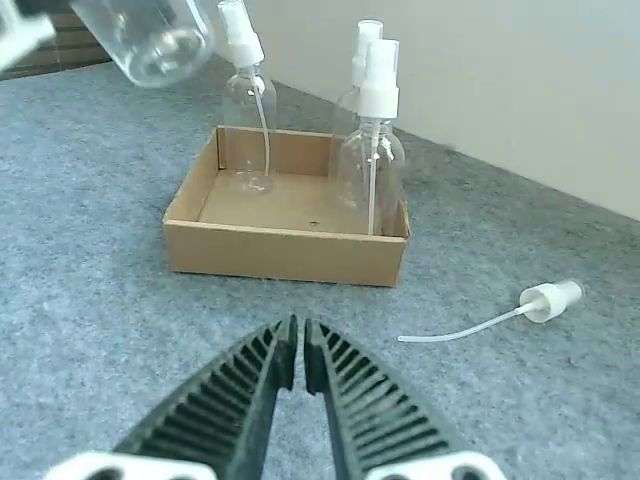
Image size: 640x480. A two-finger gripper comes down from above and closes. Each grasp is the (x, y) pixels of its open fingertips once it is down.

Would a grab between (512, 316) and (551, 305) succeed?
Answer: No

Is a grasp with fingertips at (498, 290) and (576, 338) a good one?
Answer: Yes

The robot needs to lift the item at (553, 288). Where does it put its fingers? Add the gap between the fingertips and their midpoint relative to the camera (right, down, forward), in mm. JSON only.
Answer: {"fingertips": [[513, 289], [555, 336]], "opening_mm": 43, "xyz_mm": [130, 46, 292]}

